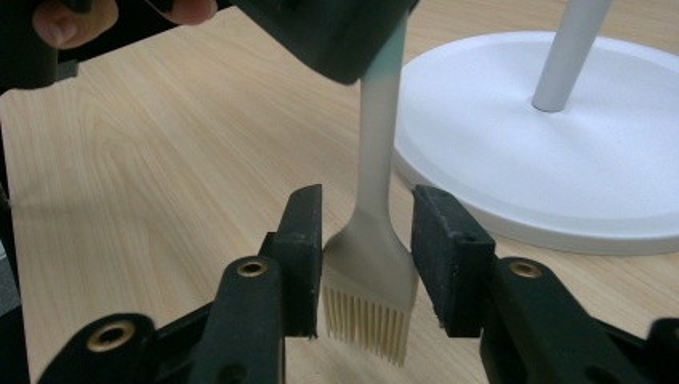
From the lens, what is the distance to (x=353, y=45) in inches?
2.85

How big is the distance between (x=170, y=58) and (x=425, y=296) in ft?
1.17

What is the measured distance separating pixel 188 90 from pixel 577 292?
1.034 ft

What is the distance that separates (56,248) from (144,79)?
7.86 inches

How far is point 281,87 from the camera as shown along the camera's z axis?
11.51 inches

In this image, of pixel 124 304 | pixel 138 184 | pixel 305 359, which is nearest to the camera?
pixel 305 359

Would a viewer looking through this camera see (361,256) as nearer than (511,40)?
Yes

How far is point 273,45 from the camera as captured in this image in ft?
1.16

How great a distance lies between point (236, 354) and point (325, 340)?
10.2 cm

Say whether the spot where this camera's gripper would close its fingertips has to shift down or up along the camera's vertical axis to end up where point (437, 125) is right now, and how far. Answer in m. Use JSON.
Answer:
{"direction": "up", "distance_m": 0.048}

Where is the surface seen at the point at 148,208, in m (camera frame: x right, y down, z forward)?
(-0.116, 0.011, 0.210)

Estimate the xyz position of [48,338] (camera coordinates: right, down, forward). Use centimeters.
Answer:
(-13.3, 6.8, 15.9)

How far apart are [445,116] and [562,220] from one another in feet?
0.31

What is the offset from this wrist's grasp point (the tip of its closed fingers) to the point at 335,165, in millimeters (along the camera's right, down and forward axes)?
(-11, -23, 105)

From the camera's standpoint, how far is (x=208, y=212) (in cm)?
20.3

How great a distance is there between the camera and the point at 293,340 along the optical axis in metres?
0.14

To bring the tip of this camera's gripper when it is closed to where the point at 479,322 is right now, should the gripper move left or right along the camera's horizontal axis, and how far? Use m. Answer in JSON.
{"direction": "right", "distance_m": 0.022}

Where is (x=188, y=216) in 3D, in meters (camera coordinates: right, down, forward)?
(-0.088, 0.015, 0.202)

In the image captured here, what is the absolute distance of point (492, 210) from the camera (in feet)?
0.54

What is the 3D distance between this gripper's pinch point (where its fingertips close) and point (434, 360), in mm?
69

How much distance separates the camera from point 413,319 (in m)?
0.15

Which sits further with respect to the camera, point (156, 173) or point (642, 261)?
point (156, 173)

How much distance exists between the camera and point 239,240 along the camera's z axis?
0.18m

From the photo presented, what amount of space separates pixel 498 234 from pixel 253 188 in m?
0.14

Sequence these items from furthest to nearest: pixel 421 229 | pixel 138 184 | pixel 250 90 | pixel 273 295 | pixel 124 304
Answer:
pixel 250 90 → pixel 138 184 → pixel 124 304 → pixel 421 229 → pixel 273 295

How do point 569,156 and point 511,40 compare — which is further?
point 511,40

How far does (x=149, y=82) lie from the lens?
0.33 metres
